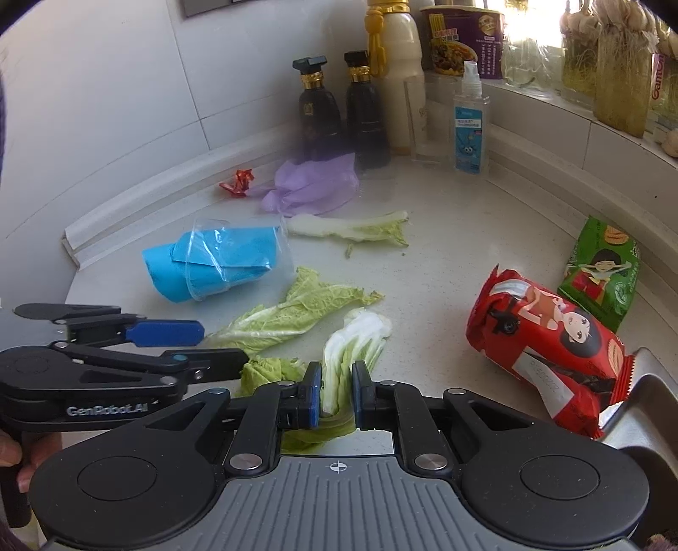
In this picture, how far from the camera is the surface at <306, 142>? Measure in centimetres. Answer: 37.0 centimetres
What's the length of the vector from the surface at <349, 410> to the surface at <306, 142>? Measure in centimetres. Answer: 34.8 centimetres
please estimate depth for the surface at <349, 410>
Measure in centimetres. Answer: 12.4 centimetres
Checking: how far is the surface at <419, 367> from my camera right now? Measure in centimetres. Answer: 18.5 centimetres
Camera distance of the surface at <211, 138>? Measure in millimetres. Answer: 355 millimetres
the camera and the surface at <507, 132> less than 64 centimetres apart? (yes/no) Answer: yes
